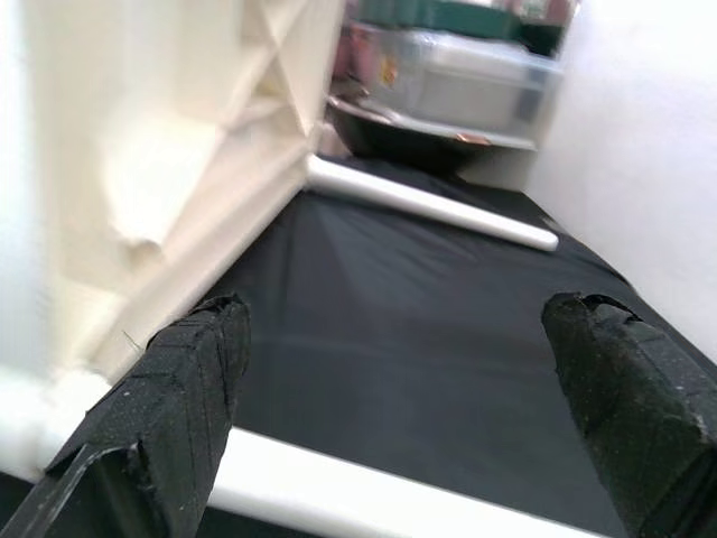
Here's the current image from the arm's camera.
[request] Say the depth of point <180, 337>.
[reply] 7.9 centimetres
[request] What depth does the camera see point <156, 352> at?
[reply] 7.5 centimetres
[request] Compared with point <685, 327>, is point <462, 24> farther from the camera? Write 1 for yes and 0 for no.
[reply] 1
